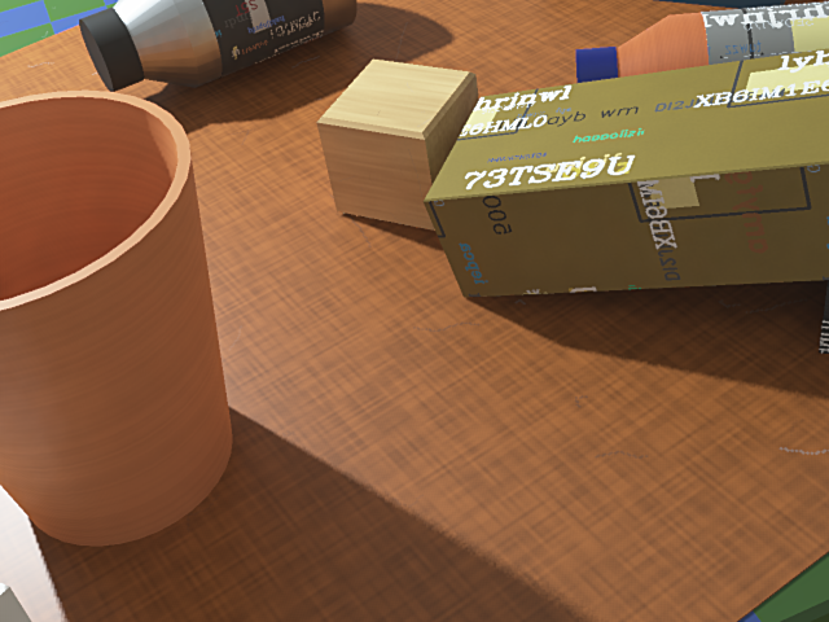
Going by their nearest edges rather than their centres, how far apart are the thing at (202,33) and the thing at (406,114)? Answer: 75 mm
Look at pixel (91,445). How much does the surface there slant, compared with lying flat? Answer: 82°
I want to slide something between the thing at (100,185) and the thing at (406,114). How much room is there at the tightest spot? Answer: 80 mm
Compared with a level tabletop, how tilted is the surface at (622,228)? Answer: 90°
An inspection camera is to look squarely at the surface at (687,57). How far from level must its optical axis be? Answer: 55°
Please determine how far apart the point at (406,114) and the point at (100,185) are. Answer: 103 mm
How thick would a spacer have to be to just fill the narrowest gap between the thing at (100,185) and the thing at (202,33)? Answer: 143 mm
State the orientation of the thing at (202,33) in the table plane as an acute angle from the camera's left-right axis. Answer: 30°
